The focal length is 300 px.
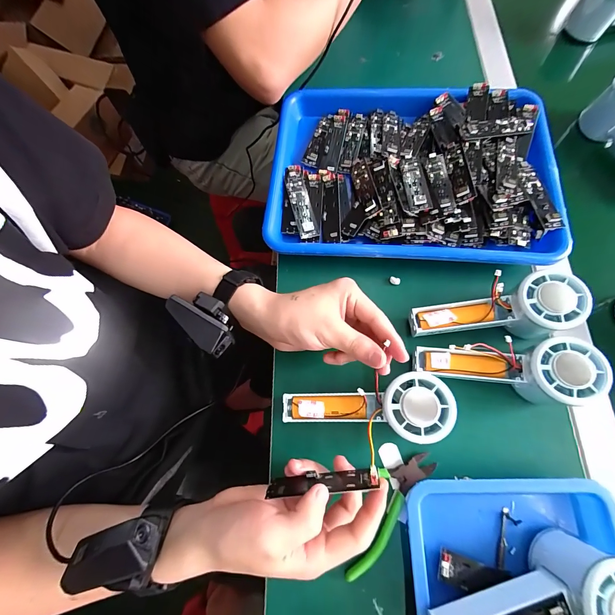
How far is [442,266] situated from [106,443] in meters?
0.42

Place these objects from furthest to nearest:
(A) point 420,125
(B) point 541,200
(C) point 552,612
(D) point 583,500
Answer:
(A) point 420,125, (B) point 541,200, (D) point 583,500, (C) point 552,612

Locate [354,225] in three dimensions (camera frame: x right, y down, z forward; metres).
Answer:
(0.055, -0.096, 0.354)

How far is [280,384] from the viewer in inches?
13.01

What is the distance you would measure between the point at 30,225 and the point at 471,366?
42.3 centimetres

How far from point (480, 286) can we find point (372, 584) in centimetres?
31.6

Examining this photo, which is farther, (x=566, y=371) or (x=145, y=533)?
(x=566, y=371)

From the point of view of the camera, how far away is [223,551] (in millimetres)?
205

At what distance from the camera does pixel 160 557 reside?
0.753ft

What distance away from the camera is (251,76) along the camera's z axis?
373 mm

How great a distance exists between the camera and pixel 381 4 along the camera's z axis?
1.922 feet

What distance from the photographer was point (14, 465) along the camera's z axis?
0.23 meters

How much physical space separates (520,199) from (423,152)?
0.13 m

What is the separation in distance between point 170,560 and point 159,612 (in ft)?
4.27

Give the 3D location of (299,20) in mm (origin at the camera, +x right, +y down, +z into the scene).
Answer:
(-9, -339, 355)

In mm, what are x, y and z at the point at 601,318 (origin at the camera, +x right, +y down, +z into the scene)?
(351, 13, 358)

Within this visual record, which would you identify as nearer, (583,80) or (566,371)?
(566,371)

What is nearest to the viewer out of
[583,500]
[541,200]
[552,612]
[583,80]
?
[552,612]

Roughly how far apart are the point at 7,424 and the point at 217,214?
710 mm

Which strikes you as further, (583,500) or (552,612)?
(583,500)

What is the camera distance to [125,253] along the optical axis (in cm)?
34.1

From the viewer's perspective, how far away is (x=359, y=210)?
356 mm

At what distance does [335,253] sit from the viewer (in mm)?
340
